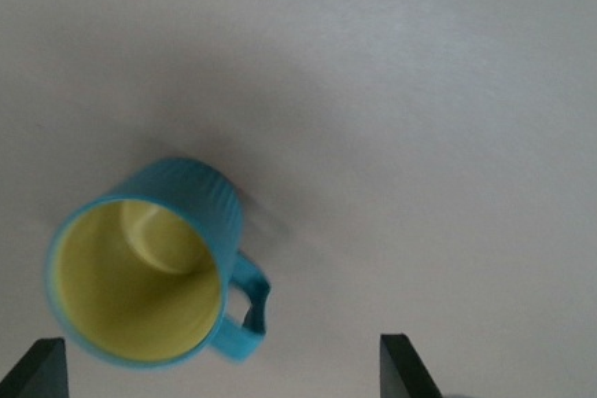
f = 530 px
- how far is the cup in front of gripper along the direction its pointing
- 156 mm
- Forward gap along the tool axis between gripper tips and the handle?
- 114 mm
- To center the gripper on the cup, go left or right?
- Left
